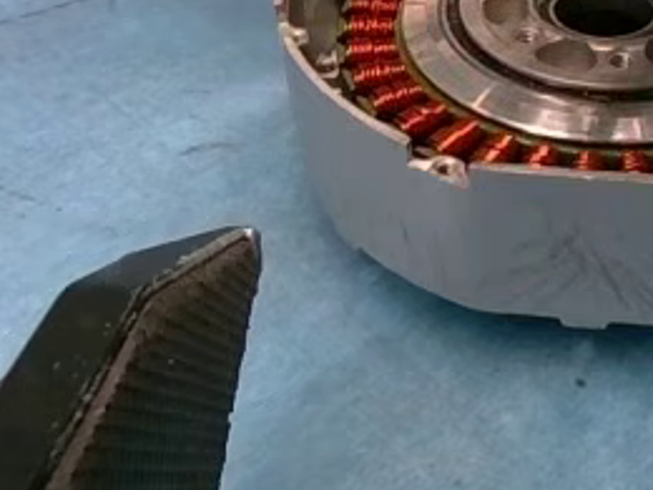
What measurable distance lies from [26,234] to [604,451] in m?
0.09

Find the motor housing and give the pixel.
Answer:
(609,159)

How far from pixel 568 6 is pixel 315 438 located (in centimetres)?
7.1

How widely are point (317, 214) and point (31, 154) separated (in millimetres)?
50

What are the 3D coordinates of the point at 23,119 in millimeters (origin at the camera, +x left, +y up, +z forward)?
(50, 21, 176)

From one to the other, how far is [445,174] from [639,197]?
2.2 cm

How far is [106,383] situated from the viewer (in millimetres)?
74

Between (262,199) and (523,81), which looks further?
(262,199)

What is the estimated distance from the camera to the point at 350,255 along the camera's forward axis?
145 mm

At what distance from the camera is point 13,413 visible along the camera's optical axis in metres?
0.07

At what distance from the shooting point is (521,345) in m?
0.13

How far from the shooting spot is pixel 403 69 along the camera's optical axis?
135mm

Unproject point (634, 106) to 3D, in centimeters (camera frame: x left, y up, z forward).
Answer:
(-3.9, 1.8, 12.1)

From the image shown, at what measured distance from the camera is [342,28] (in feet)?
0.49

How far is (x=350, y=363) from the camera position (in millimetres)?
131

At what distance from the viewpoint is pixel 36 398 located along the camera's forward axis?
7.3 centimetres

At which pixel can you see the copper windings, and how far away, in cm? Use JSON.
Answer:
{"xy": [375, 26], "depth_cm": 14.4}

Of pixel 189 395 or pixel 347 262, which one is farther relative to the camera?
pixel 347 262
